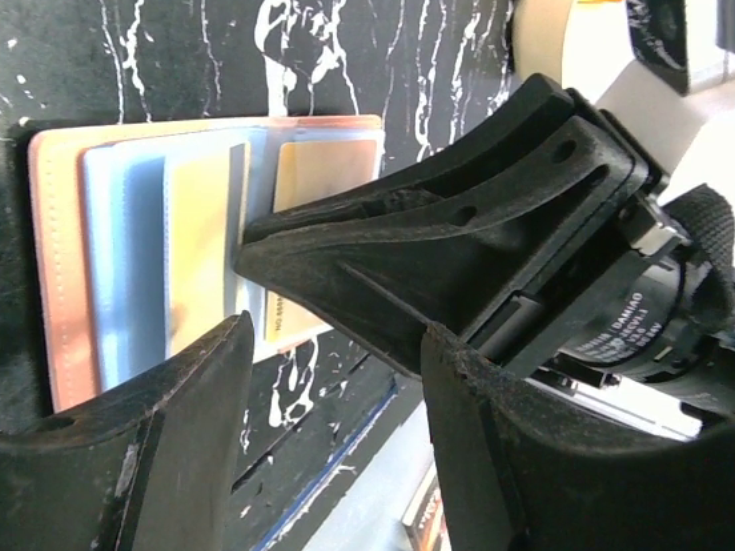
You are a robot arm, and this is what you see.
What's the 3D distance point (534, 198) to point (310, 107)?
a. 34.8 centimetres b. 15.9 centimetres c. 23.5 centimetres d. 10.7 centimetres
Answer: d
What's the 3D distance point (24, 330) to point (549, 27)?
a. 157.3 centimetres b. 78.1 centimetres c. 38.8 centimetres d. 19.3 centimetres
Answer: c
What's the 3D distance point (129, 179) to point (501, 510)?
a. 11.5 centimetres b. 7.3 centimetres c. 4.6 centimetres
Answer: a
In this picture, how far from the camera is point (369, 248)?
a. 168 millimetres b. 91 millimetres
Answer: a
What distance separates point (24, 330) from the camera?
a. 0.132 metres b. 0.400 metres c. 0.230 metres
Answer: a
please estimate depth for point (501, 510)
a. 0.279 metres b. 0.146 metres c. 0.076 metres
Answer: c
